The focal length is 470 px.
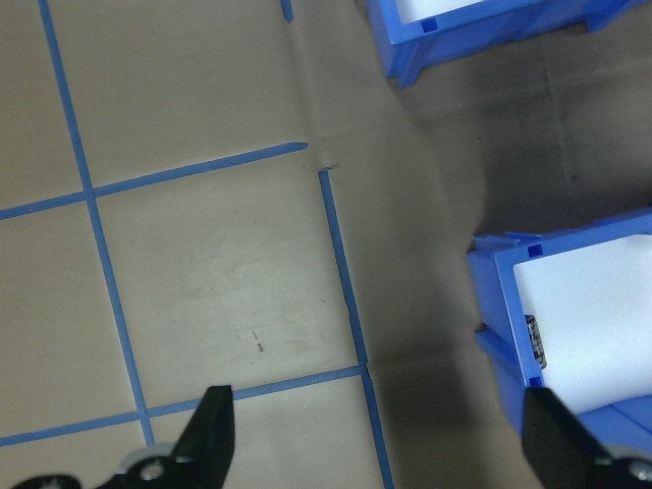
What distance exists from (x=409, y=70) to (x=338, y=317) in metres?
0.243

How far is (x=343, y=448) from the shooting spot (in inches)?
19.12

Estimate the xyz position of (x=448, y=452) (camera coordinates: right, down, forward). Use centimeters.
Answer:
(12.1, 21.3, 48.2)

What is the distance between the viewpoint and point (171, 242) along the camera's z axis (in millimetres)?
479

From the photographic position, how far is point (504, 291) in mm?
341

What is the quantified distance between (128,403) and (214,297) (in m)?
0.145

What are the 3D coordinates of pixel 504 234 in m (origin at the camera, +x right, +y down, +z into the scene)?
(0.172, -0.010, 0.463)

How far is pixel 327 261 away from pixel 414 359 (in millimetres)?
132

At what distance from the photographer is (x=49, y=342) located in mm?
490

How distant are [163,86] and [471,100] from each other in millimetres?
304

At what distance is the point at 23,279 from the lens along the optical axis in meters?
0.487

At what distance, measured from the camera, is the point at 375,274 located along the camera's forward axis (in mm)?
473

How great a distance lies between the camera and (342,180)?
469 mm

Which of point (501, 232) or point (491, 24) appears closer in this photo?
point (491, 24)

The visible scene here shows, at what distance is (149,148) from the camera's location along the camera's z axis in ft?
1.555

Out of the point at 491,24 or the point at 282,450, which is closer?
the point at 491,24

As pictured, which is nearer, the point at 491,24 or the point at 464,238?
the point at 491,24
